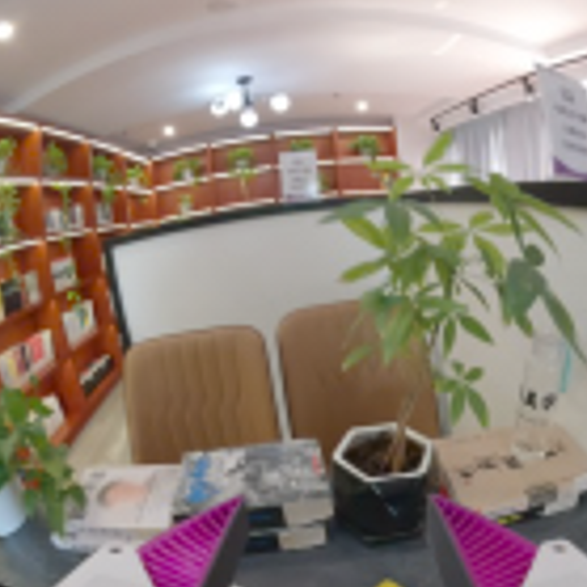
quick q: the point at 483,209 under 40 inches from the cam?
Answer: Yes
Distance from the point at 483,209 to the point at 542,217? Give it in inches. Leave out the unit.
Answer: 9.8
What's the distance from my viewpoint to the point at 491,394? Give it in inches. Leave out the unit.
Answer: 29.1
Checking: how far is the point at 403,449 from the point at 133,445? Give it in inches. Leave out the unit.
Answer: 30.7
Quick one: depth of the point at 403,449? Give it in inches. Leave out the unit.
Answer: 15.8
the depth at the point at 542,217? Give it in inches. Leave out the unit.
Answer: 19.2
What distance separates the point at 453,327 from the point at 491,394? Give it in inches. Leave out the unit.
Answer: 20.9
